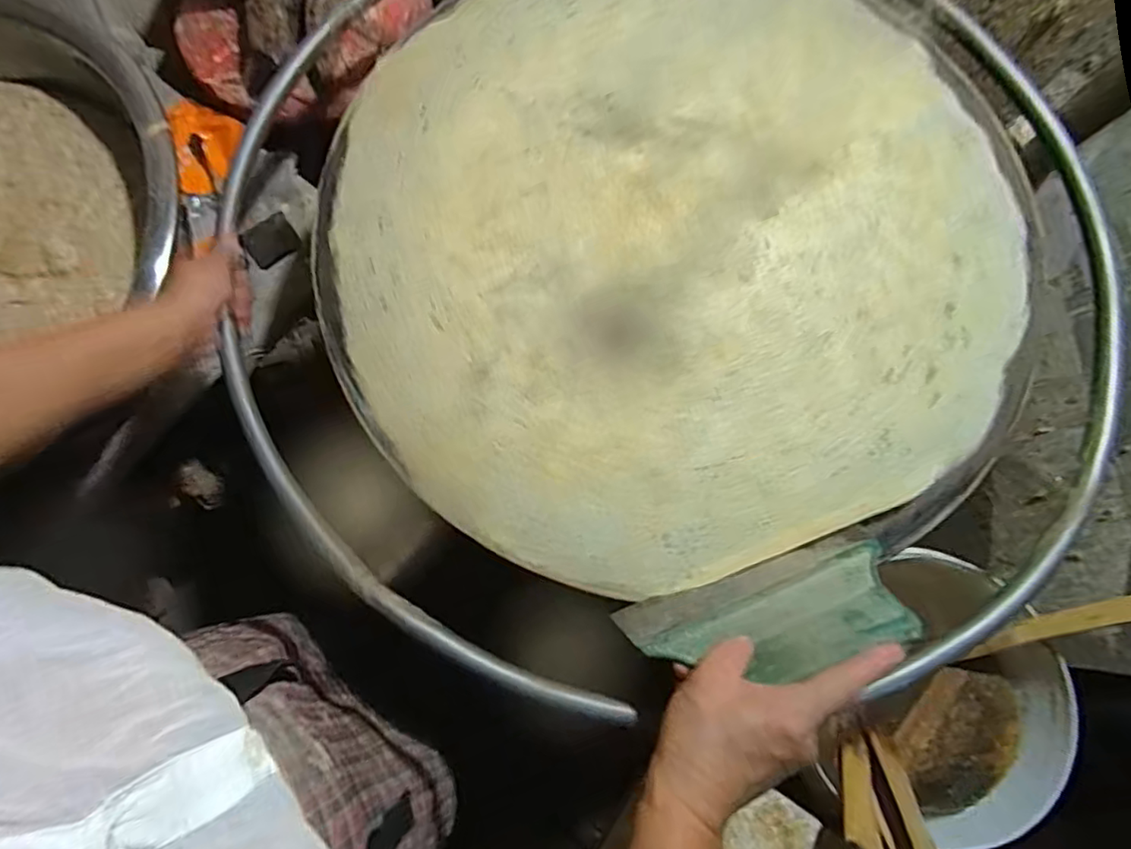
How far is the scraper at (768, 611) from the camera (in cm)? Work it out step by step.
Edges: (625, 637), (879, 553)
Real span: about 18.5 cm
Apparent span = sqrt((879 - 625)^2 + (637 - 553)^2) = 268 px
Focal length: about 600 px
Depth = focal length * real span / apparent span = 600 * 18.5 / 268 = 41.4 cm
